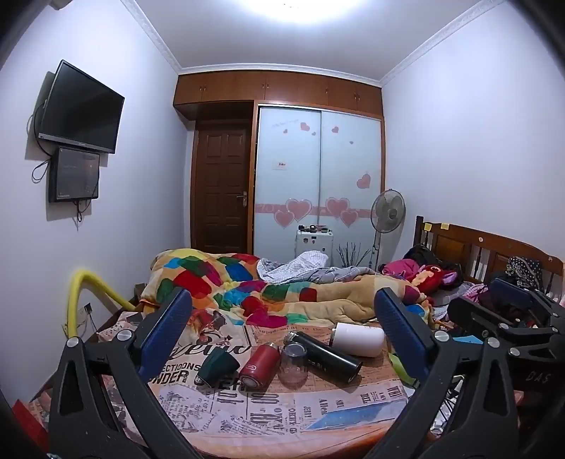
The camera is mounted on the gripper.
1. Find the depth of the dark green cup seen at column 216, row 367.
Depth: 37 cm.
2. Find the depth of the red flask seen at column 257, row 367.
Roughly 38 cm from the viewpoint.
3. Depth check: is the patchwork blanket seen at column 268, row 282 in front of the white cup seen at column 357, row 340 from the camera's point of view? True or false?
false
4. If I'm looking through this camera, how far away is the newspaper-print table seen at column 283, row 406?
About 33 cm from the camera.
5. ok so the black flask seen at column 323, row 357 and pixel column 211, row 73, which one is further away from the camera in this shot
Pixel column 211, row 73 is farther.
6. How much distance separates the camera from pixel column 277, row 254?
Estimated at 238 cm.
7. Pixel column 383, row 220: how much farther than pixel column 132, row 153?
Pixel column 383, row 220 is farther by 41 cm.
8. In this image, is pixel column 268, row 257 over 100 cm away from the camera? True or false?
true
